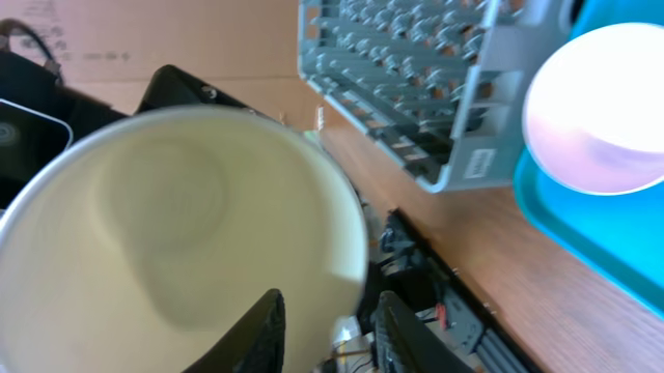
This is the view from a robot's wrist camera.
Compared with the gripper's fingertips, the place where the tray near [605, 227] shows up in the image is higher.
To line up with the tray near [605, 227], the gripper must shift right.
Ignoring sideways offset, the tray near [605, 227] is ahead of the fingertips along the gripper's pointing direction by 18 cm.
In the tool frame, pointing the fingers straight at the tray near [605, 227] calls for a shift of 24 cm right and 8 cm down.
